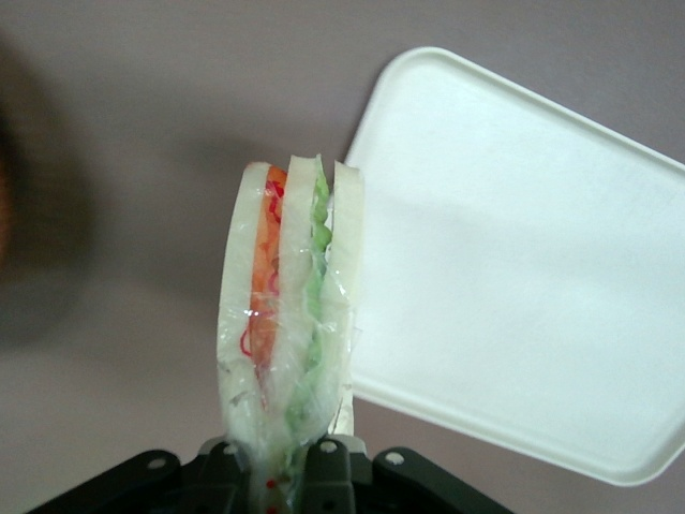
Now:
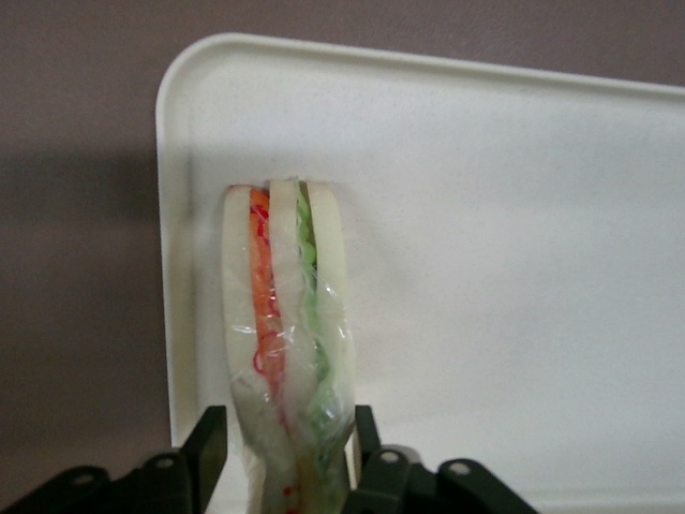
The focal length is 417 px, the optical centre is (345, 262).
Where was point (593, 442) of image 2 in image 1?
[561, 404]
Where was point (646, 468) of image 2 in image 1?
[591, 437]
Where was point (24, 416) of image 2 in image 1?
[203, 246]
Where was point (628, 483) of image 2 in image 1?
[574, 444]
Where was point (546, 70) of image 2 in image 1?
[625, 134]
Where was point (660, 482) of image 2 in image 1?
[597, 451]
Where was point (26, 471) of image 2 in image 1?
[188, 283]
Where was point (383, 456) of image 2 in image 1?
on the gripper
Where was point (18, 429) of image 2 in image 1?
[196, 254]
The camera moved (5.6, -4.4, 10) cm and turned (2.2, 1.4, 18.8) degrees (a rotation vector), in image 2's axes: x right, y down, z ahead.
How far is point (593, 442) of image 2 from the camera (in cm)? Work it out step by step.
In image 1: (561, 404)
Lens distortion: small
Corrected for the turn = (561, 404) rotated by (-2.2, -1.4, -18.8) degrees = (587, 344)
Parallax in y = 344 - 442 = -98 px
Pixels from centre = 344 - 262 = 82 px
Depth = (focal length * move down - pixels from centre * move ahead) / parallax = (417 * (-4.4) - 82 * 10) / (-98) = (-1834.8 - 820) / (-98) = -2654.8 / (-98) = 27.1 cm
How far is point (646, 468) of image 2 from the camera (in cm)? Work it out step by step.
In image 1: (591, 437)
Lens distortion: small
Corrected for the turn = (591, 437) rotated by (-2.2, -1.4, -18.8) degrees = (626, 366)
Parallax in y = 366 - 468 = -102 px
Pixels from centre = 366 - 262 = 104 px
Depth = (focal length * move down - pixels from centre * move ahead) / parallax = (417 * (-4.4) - 104 * 10) / (-102) = (-1834.8 - 1040) / (-102) = -2874.8 / (-102) = 28.2 cm
